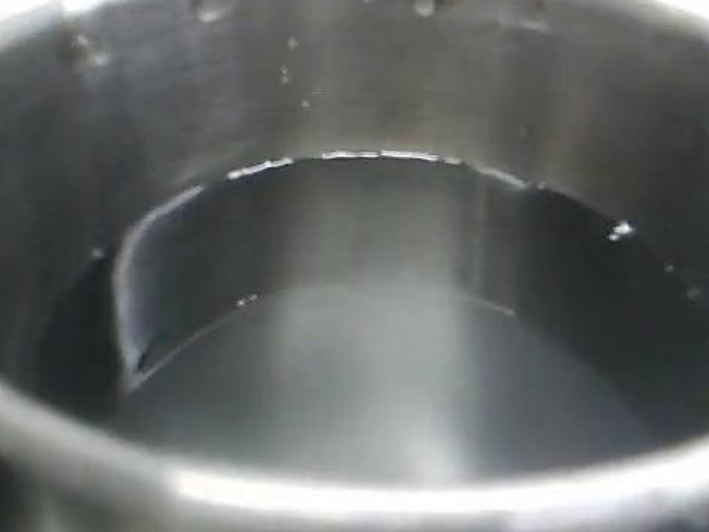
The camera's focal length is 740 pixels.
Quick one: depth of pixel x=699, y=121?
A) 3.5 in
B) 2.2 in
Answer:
A
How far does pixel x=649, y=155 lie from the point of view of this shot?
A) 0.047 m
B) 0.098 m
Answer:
B
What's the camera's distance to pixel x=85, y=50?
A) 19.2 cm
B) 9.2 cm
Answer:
B
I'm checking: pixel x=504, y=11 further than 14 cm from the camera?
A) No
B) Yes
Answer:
A
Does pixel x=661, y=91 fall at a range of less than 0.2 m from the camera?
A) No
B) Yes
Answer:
B
